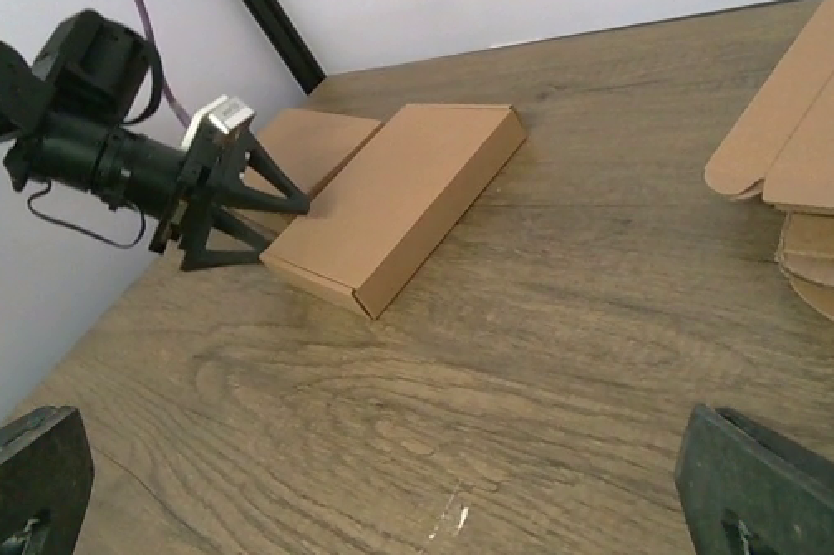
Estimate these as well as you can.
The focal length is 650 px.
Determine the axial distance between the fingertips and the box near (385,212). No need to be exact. 0.37 m
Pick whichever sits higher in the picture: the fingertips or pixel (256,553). the fingertips
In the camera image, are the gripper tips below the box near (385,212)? yes
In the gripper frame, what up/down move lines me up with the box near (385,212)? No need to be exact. down by 0.14 m
